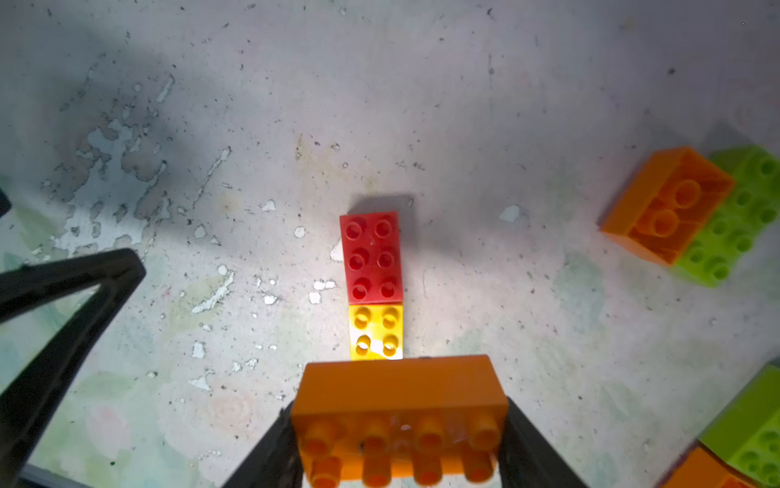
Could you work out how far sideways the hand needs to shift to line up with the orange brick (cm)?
right by 0.2 centimeters
